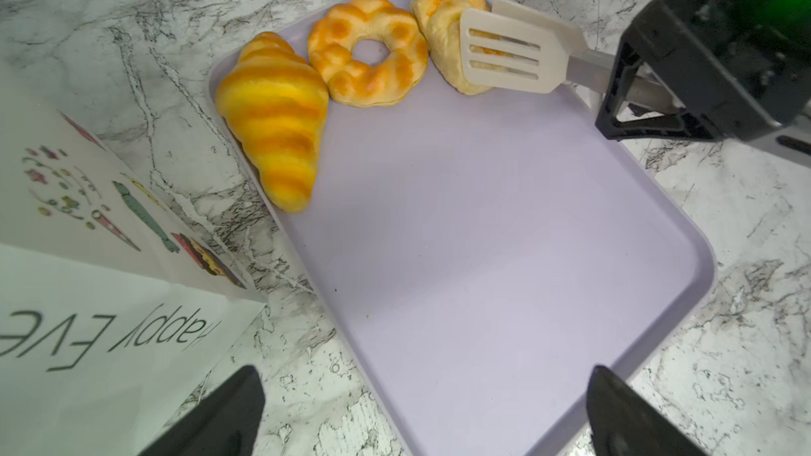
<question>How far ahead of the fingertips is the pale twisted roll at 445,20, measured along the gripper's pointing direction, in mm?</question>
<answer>~255 mm.</answer>
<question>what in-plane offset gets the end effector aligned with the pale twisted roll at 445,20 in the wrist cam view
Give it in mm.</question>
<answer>25 mm to the right; 85 mm up.</answer>
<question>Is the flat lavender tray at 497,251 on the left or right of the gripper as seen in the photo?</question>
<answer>Right.</answer>
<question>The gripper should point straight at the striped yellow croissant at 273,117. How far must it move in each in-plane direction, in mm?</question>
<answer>103 mm to the left; 27 mm up.</answer>
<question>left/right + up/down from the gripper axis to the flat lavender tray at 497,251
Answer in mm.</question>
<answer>62 mm to the right; 66 mm down.</answer>
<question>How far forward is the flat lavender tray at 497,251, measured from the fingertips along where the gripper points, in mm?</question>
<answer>~152 mm.</answer>
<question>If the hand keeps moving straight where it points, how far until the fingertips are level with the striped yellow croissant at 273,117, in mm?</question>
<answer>~177 mm.</answer>
